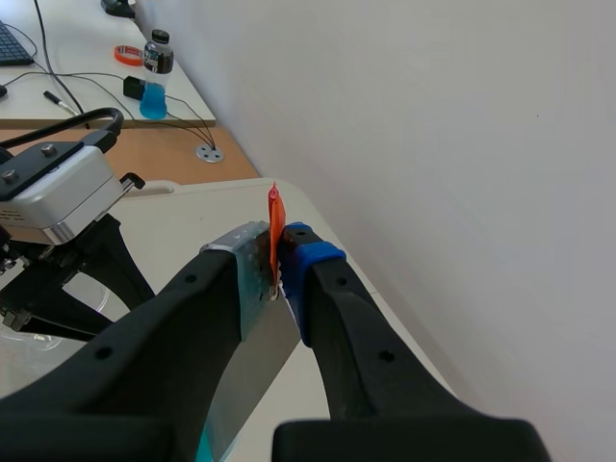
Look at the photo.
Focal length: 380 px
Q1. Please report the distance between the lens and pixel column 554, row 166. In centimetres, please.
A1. 47.7 centimetres

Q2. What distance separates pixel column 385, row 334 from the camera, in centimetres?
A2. 7.0 centimetres

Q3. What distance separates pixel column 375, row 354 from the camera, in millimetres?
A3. 65 millimetres

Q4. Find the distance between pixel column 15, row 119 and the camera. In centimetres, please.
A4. 82.8 centimetres

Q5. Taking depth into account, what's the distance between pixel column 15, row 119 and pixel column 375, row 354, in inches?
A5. 41.4 inches

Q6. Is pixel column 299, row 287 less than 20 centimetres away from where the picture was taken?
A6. yes

